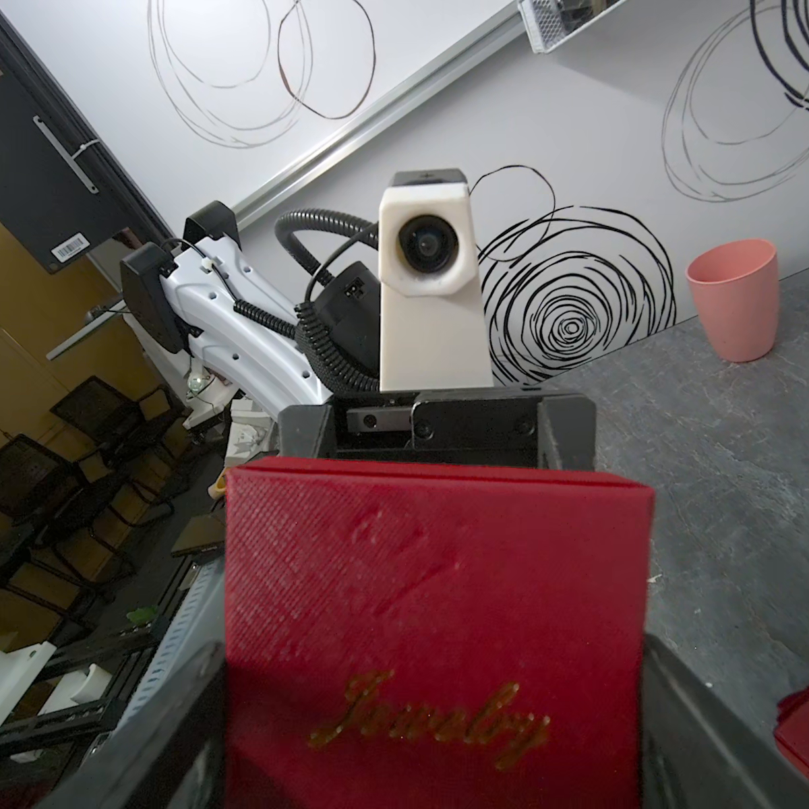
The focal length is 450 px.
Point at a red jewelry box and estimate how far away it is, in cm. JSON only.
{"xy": [434, 596], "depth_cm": 8.2}
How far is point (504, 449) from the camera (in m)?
0.184
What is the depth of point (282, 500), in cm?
8.3
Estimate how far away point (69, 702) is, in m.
0.639
